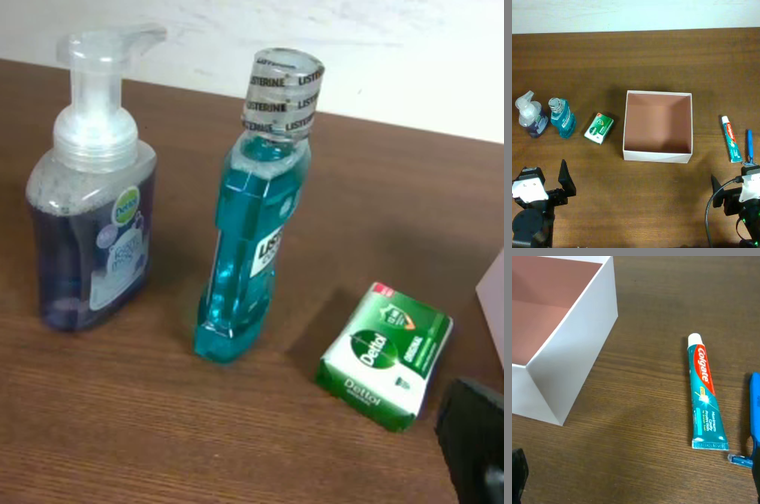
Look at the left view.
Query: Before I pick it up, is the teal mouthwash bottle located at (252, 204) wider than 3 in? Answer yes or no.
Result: No
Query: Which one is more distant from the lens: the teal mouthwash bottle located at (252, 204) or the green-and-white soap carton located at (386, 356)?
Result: The green-and-white soap carton
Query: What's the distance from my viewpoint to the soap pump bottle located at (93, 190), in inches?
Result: 9 in
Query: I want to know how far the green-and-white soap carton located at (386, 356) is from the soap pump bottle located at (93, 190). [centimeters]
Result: 19 cm
